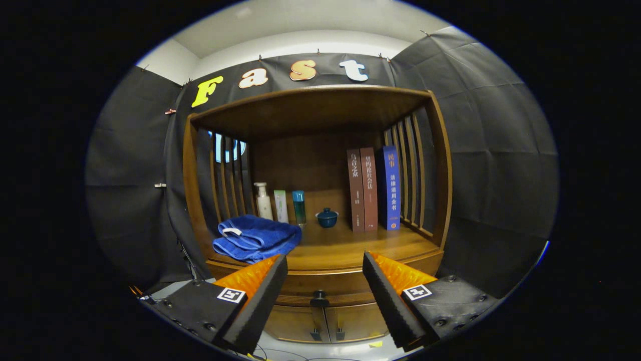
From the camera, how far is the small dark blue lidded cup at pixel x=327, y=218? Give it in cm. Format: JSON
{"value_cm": 49.6}
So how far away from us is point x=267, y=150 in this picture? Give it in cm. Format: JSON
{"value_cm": 62.0}
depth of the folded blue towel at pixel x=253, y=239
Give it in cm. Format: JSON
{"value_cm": 32.7}
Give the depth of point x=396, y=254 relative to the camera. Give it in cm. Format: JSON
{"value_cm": 29.4}
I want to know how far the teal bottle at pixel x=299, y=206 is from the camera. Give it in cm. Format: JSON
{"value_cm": 53.4}
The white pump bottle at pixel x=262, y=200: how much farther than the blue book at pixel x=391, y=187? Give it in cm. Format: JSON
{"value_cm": 10.4}
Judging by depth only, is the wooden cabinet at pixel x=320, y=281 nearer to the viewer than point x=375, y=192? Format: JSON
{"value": true}
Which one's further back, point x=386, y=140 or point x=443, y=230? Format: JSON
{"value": "point x=386, y=140"}
